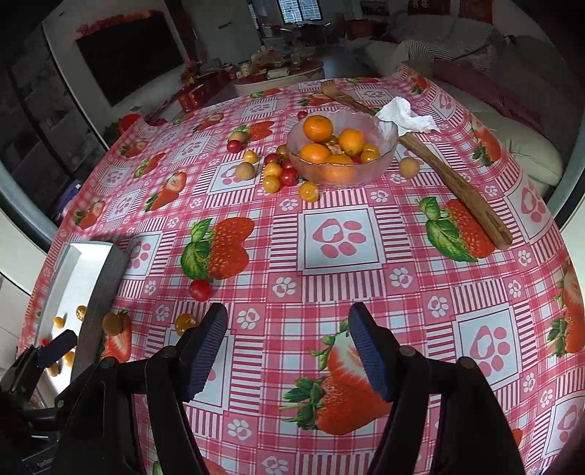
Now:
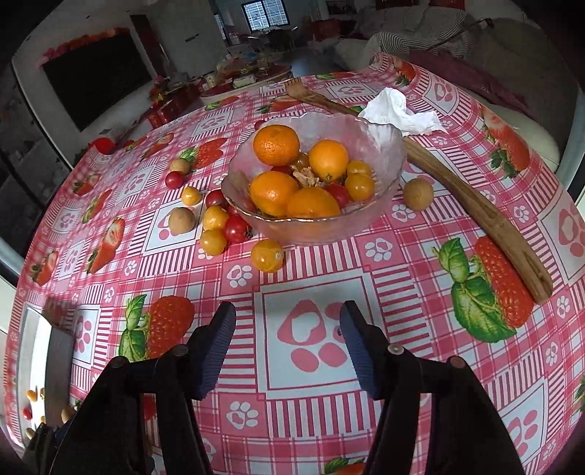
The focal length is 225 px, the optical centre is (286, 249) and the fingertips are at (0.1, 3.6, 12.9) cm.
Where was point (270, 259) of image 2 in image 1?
[312, 192]
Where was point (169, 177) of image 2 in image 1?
[230, 143]
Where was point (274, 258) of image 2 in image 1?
[314, 192]
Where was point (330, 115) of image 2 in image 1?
[355, 112]
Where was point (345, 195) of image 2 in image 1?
[360, 161]
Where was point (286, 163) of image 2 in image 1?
[323, 140]
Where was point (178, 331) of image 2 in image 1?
[241, 238]
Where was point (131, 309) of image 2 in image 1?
[196, 229]
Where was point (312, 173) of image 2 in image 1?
[340, 148]
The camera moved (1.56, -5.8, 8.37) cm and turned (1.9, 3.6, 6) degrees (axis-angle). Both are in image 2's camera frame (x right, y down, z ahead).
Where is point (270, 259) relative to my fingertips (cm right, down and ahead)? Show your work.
Same point in image 1: (312, 192)
Lens distortion: small
Without the rotation = (312, 192) rotated by (-1.9, -3.6, -6) degrees = (292, 198)
Parallax in y = 198 − 259 = -61 px
Pixels from centre = 198 − 249 = -51 px
Depth = (focal length × move down − pixels from centre × move ahead) / parallax = (225 × (-5.8) − (-51) × 8.37) / (-61) = (-1305 − (-426.87)) / (-61) = -878.13 / (-61) = 14.4 cm
Right of the camera = (x − centre x) × depth / focal length = (270 − 286) × 14.4 / 225 = -1.0 cm
Down from the camera = (y − centre y) × depth / focal length = (259 − 249) × 14.4 / 225 = 0.6 cm
From the fingertips = (right, down, depth) − fingertips = (-1.0, 0.6, 14.4) − (0.1, 3.6, 12.9) = (-1.1, -3.0, 1.5) cm
Between the fingers? no
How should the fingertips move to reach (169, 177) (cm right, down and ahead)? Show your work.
Same point in image 1: (230, 143)
Lens distortion: too large to triangulate
Depth ≈ 23.0 cm
Right of the camera ≈ -13.8 cm
Down from the camera ≈ -8.6 cm
From the fingertips = (right, down, depth) − fingertips = (-13.8, -8.6, 23.0) − (0.1, 3.6, 12.9) = (-13.9, -12.2, 10.1) cm
Between the fingers? no
